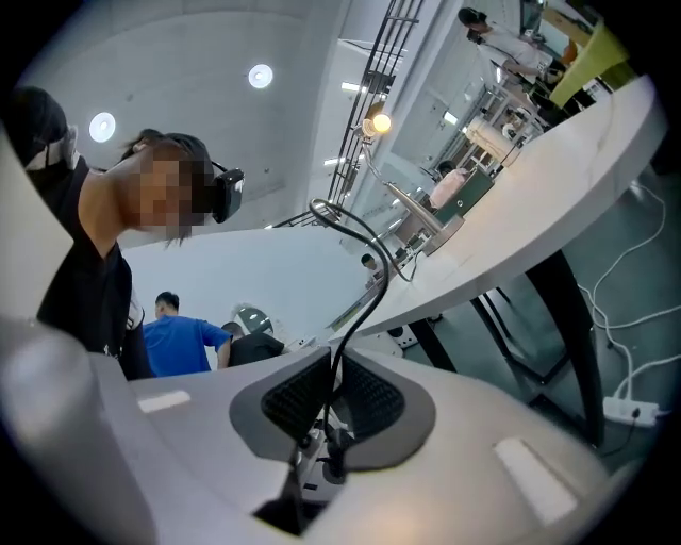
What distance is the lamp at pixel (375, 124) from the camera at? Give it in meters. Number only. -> 0.362
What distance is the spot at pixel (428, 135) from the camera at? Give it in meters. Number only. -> 2.814
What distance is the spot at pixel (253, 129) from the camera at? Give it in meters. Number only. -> 3.349
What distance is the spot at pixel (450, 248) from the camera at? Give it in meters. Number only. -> 0.253
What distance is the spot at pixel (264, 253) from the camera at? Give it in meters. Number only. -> 2.163
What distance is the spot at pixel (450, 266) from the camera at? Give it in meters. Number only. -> 0.171
